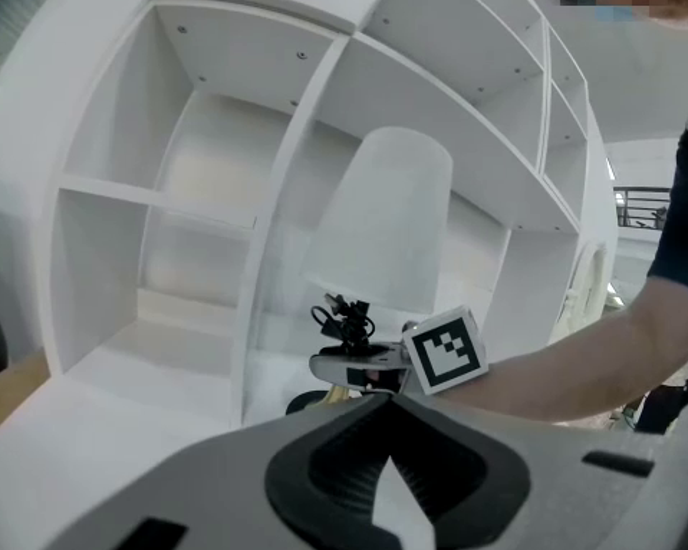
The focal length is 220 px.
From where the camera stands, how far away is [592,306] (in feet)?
3.004

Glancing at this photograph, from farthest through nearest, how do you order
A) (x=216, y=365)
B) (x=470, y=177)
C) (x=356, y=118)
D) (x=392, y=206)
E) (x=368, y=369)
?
(x=470, y=177) > (x=356, y=118) > (x=216, y=365) > (x=368, y=369) > (x=392, y=206)

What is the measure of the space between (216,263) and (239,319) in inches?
10.13

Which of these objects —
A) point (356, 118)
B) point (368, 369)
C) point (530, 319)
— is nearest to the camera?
point (368, 369)

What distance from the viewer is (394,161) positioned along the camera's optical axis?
0.188m

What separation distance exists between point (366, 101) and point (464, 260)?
492 mm

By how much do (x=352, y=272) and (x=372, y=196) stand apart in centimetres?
7.0

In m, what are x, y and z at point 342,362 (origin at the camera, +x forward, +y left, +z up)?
(0.227, 0.004, -0.096)

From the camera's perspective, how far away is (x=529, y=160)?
313mm

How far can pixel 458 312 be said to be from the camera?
6.90 inches

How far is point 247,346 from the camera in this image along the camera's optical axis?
244mm

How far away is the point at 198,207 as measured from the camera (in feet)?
1.334

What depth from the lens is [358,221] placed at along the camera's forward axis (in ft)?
0.614

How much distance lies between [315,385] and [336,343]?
13.2 cm

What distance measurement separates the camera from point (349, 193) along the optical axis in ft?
0.651

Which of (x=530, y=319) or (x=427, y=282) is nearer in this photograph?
(x=427, y=282)

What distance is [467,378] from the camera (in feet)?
0.529

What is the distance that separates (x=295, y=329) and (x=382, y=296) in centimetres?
34.1

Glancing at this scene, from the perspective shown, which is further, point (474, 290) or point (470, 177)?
point (474, 290)

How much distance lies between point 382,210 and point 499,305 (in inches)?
25.65

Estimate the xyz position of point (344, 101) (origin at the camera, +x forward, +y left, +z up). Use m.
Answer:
(0.336, 0.013, 0.306)

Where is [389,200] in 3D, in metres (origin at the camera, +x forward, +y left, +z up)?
(0.183, -0.039, 0.066)

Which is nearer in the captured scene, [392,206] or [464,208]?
[392,206]
